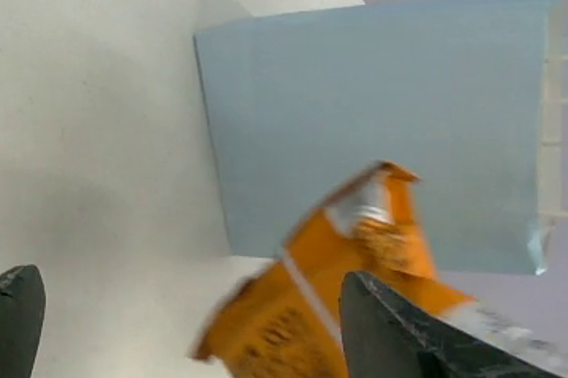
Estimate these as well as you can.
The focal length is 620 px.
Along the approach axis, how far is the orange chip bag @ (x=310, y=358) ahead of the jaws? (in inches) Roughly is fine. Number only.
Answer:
2
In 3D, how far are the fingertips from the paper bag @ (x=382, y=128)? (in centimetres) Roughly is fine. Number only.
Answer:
35
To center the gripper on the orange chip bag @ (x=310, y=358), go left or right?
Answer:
right
